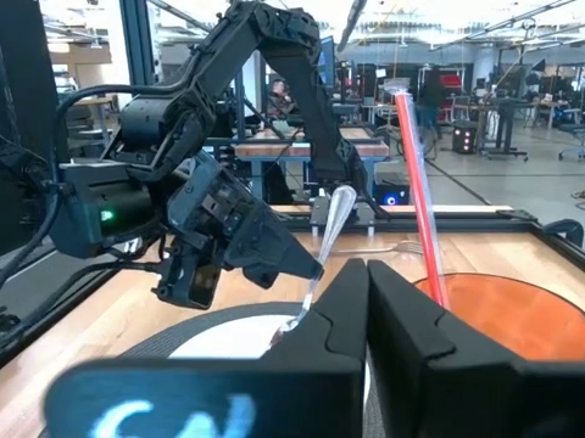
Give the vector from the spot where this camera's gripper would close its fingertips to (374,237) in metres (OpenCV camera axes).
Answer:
(0.122, 0.015, 0.564)

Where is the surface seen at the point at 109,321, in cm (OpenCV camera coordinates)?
(-19.5, 11.0, 44.5)

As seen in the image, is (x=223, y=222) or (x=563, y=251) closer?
(x=223, y=222)

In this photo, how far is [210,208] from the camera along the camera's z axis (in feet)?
1.063

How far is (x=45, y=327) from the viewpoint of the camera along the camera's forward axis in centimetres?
43.0

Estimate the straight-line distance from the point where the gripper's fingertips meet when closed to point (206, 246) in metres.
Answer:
0.254

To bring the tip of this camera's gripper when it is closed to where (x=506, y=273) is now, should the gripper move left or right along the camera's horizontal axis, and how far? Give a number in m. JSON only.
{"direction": "right", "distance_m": 0.270}

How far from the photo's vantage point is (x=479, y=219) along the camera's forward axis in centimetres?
66.5

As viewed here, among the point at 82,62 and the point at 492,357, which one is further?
the point at 82,62

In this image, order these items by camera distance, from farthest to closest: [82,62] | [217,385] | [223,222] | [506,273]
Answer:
1. [82,62]
2. [506,273]
3. [223,222]
4. [217,385]

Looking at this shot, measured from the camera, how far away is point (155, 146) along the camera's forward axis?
1.264 ft

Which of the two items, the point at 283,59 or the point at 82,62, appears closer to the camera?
the point at 283,59

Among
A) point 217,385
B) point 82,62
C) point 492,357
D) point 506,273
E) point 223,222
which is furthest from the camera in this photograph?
point 82,62

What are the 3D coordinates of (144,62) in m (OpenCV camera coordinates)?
(-0.216, -0.230, 0.601)

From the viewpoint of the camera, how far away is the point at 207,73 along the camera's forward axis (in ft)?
1.406

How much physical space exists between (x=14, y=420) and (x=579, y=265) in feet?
2.078

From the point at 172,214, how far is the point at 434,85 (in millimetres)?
4154

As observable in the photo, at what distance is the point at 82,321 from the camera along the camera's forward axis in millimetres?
448

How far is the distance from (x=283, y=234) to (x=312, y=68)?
1.028 feet

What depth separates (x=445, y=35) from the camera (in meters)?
3.854

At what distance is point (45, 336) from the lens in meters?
0.422

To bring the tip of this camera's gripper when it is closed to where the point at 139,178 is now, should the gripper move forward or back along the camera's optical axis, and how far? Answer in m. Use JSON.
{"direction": "forward", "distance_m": 0.261}

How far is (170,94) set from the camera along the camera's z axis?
402 millimetres

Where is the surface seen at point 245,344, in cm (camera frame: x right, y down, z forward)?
(-4.2, 11.5, 36.8)

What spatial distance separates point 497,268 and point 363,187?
291 millimetres

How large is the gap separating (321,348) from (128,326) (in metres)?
0.421
